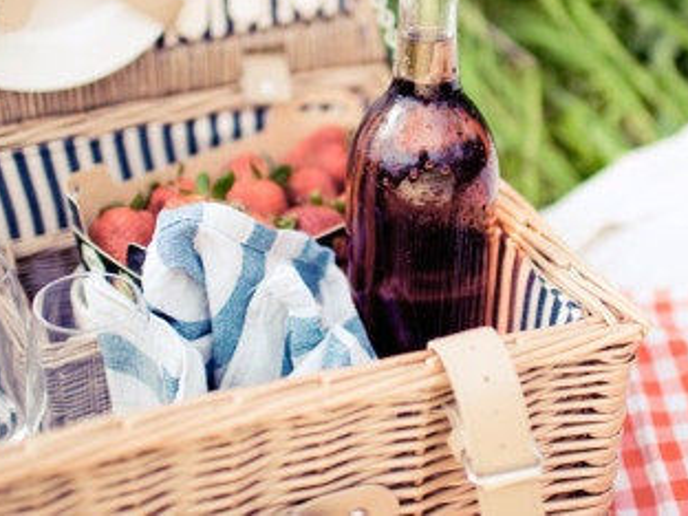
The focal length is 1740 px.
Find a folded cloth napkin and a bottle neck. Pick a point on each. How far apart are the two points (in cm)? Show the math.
Folded cloth napkin: at (252, 296), depth: about 94.1 cm
Bottle neck: at (428, 16), depth: about 90.5 cm
Offset across the image: about 17.6 cm
Depth offset = 94.1 - 90.5 = 3.6 cm
Straight-line distance = sqrt(offset across the image^2 + depth offset^2) = sqrt(17.6^2 + 3.6^2) = 18.0 cm
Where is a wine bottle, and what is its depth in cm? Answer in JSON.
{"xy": [422, 162], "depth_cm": 93.5}
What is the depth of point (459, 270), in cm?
97.1
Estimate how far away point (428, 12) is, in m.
0.903
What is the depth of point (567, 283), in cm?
93.7
